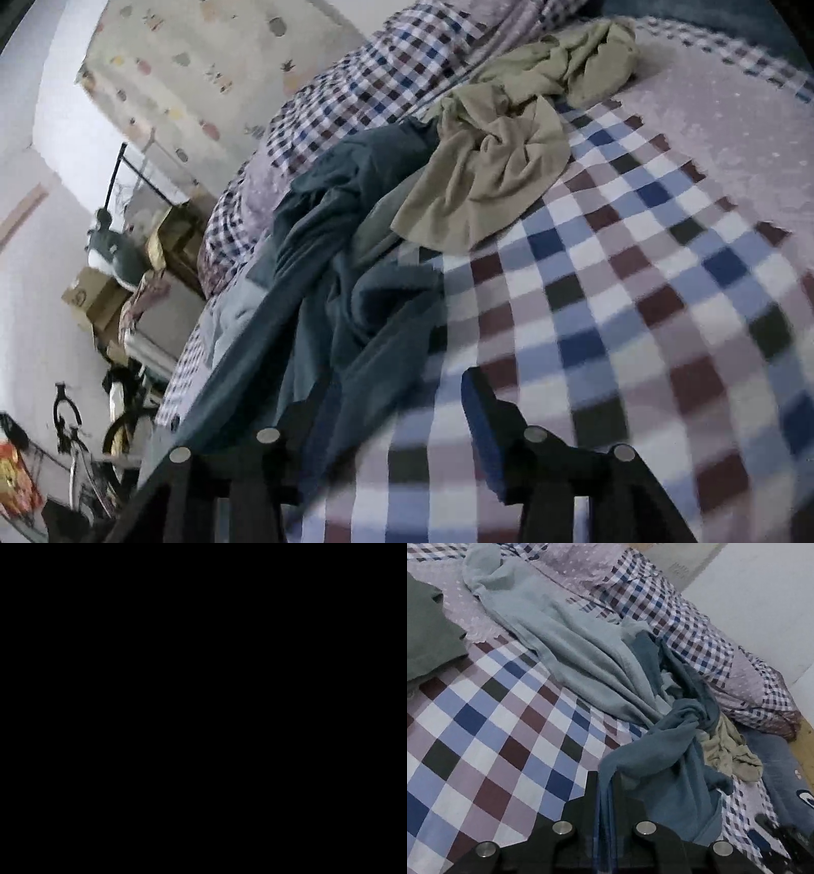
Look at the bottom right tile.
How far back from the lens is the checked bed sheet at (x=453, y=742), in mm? It's 168 mm away.
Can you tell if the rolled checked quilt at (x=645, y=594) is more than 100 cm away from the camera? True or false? False
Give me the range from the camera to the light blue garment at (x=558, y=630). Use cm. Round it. It's 37 cm away.
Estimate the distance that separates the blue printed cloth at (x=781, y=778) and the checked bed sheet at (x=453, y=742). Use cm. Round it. 116 cm
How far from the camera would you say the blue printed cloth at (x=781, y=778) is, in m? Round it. Somewhere near 0.86 m.
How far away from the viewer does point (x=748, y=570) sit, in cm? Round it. 111 cm.
